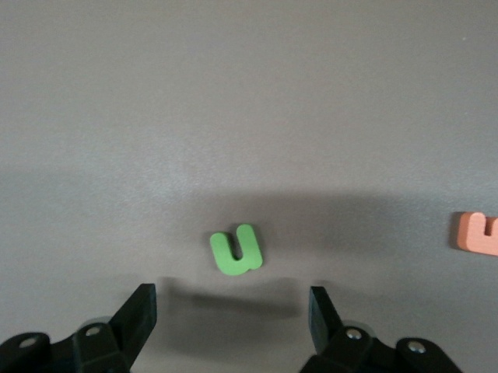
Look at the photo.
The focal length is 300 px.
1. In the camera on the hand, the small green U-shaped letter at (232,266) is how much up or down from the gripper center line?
2.3 centimetres up.
